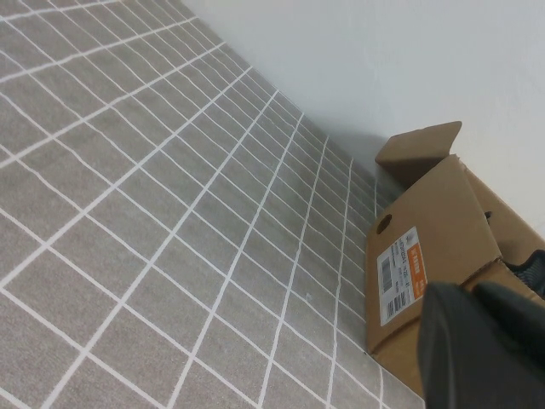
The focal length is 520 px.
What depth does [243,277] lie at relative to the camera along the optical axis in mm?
369

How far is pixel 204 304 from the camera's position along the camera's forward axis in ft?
1.052

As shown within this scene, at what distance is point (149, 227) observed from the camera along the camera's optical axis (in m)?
0.335

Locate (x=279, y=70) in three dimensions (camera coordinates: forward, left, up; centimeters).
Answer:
(73.7, -1.5, 20.8)

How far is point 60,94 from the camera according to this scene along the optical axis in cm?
37.1

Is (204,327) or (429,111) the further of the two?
(429,111)

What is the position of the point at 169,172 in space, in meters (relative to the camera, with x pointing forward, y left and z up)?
(0.397, 0.076, 0.033)

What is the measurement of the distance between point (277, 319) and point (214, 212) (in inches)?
3.83

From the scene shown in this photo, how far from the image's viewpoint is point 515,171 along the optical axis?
745 mm

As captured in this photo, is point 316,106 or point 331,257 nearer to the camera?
point 331,257

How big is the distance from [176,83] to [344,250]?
23.8cm

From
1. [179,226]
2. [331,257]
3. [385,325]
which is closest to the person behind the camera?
[179,226]

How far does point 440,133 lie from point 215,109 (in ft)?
0.857

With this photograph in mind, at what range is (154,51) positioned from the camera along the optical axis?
21.17 inches

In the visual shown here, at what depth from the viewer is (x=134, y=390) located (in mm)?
246

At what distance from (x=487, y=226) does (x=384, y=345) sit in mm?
120

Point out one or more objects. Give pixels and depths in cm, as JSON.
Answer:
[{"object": "wall", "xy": [383, 60], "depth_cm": 70.8}]

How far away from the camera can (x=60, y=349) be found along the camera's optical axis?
9.24 inches
